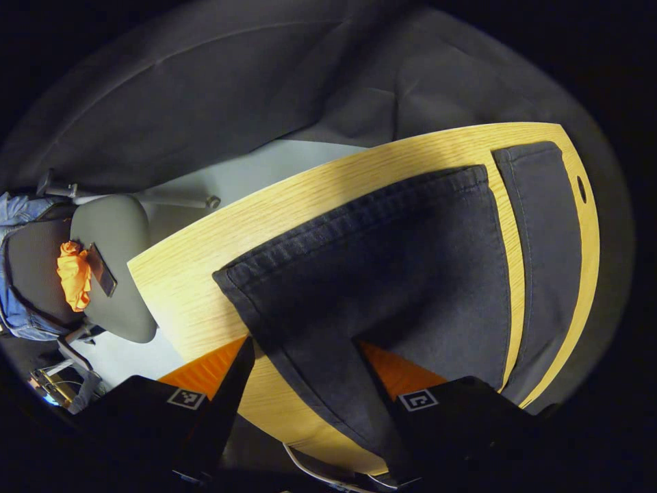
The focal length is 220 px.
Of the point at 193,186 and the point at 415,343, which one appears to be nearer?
the point at 415,343

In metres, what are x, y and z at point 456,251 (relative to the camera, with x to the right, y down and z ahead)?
(0.089, 0.003, 0.133)

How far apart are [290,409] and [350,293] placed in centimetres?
13.9

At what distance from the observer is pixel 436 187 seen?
0.13 metres

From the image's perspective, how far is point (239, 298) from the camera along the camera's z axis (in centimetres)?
12.6

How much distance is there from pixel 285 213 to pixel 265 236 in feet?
0.07

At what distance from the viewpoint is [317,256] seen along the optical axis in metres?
0.13

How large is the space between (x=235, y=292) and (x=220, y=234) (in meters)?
0.04

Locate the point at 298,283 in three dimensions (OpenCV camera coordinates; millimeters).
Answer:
(-18, 25, 127)

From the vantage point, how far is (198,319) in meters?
0.13

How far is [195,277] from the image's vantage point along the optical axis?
0.13 metres

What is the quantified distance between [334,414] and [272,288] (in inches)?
5.59

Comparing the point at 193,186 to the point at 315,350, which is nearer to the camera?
the point at 315,350

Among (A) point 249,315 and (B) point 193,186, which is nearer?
(A) point 249,315

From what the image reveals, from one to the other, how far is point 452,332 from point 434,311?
3.2 cm

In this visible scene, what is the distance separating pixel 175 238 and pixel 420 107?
78.2 centimetres

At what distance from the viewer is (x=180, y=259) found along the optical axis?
127mm

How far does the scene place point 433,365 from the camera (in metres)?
0.14

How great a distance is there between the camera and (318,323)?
0.13 m

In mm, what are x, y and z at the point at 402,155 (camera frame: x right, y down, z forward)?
(51, -68, 130)

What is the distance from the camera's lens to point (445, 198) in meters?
0.13
